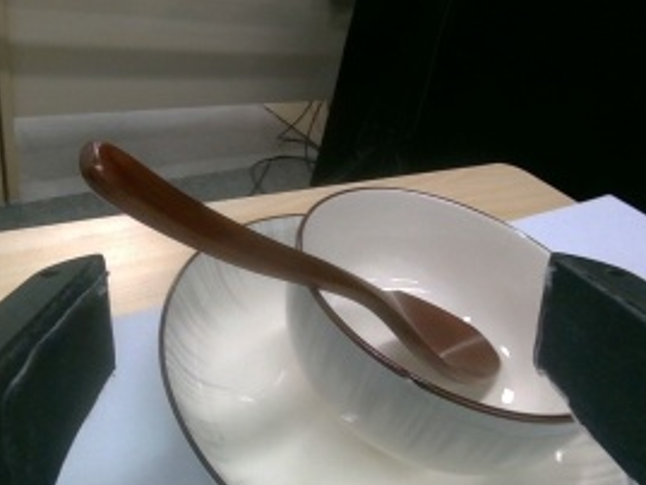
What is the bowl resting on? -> The bowl is resting on a white plate with a brown rim.
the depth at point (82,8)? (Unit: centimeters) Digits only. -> 118.6
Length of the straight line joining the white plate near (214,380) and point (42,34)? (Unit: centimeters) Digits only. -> 126.4
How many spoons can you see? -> Just one
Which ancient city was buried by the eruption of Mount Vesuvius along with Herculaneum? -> Pompeii
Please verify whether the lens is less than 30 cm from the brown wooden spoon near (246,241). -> yes
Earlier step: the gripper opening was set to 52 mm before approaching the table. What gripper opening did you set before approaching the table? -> 52 mm
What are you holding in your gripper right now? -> Nothing
